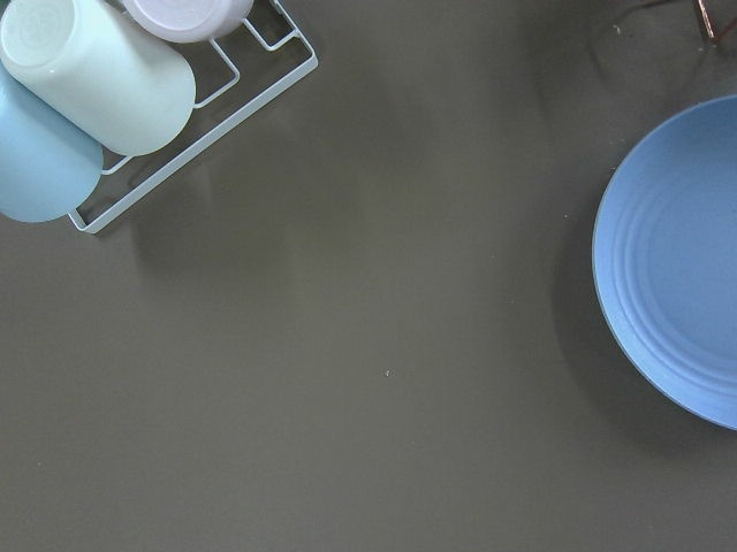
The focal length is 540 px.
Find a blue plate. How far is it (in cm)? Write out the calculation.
Pixel: (666, 221)
Opposite edges: (665, 123), (665, 393)
Span in pixels = 393 - 123 = 270 px
Actual span ~ 18.0 cm
Distance = focal length * actual span / span in pixels = 540 * 18.0 / 270 = 36.0 cm
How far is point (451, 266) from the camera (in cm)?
39.2
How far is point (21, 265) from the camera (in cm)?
42.9
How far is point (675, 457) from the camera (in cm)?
36.3
